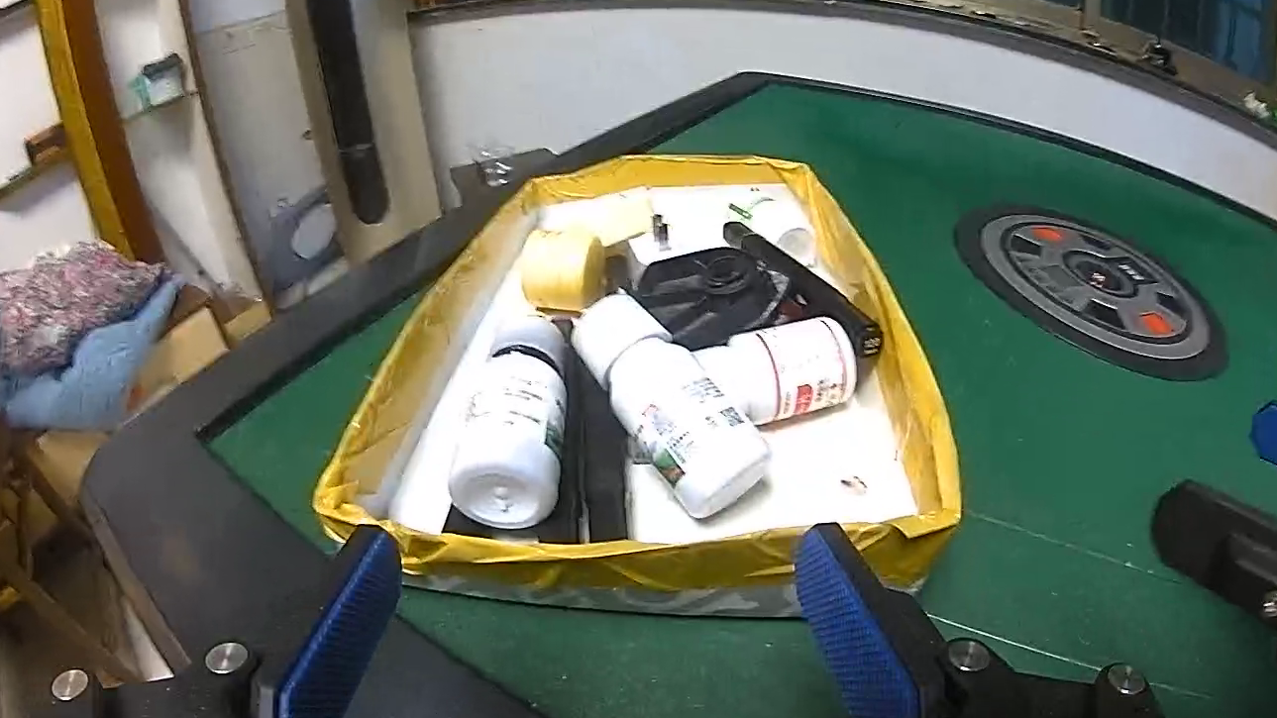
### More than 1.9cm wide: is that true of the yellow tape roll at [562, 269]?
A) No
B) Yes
B)

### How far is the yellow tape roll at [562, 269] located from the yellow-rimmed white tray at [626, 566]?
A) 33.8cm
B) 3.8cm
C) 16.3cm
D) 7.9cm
C)

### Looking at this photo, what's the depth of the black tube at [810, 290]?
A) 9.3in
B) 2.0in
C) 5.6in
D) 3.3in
A)

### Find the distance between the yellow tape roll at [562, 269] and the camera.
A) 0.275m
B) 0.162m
A)

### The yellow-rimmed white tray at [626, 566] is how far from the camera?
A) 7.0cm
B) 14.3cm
B)

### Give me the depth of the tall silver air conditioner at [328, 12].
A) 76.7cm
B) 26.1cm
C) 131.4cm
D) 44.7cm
C)

